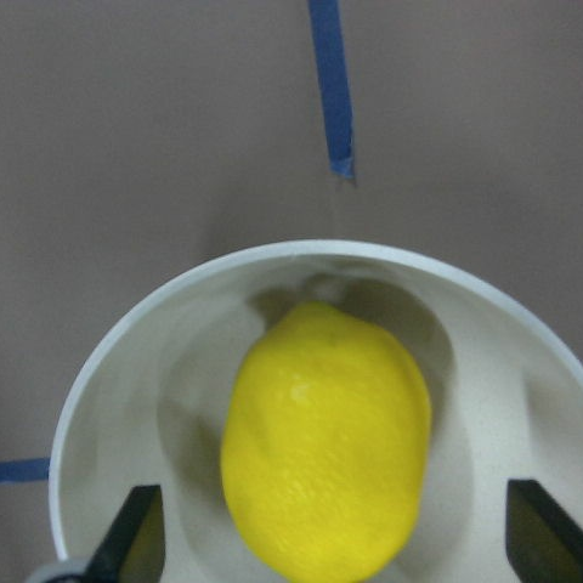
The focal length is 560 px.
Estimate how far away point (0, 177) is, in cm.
21.5
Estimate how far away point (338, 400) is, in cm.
15.2
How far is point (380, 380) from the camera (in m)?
0.156
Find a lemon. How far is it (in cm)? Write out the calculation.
Pixel: (324, 445)
Edge pixels: (225, 428), (426, 462)
Apparent size = √((426 − 225)² + (462 − 428)²) = 204 px
Actual size ≈ 6.0 cm
Distance = focal length × actual size ÷ apparent size = 560 × 6.0 ÷ 204 = 16.5 cm
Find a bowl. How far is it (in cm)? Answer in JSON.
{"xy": [142, 354], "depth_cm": 16.3}
